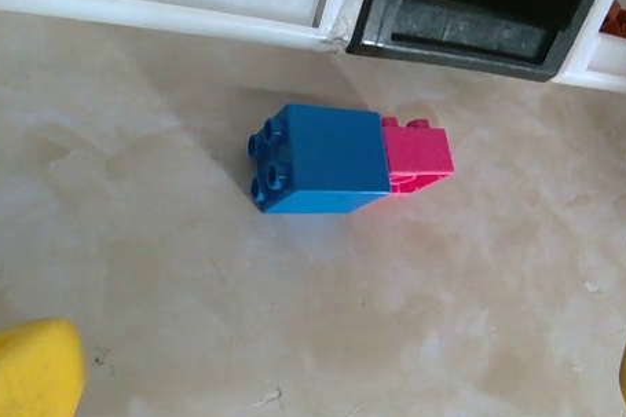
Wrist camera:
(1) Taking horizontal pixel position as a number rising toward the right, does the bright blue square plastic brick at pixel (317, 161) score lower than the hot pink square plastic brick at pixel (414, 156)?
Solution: yes
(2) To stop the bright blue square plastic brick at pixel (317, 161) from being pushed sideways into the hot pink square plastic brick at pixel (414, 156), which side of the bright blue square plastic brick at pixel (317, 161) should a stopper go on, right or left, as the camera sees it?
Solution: right
